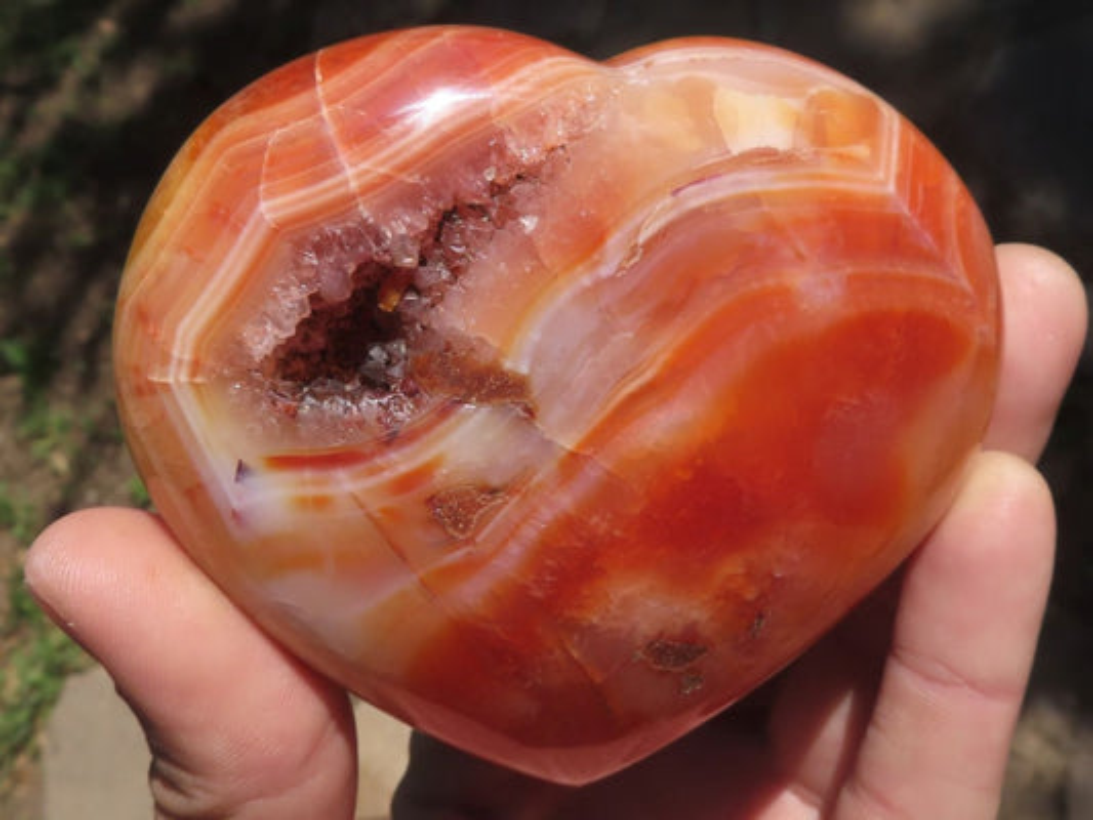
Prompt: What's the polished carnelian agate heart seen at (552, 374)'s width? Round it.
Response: 4in

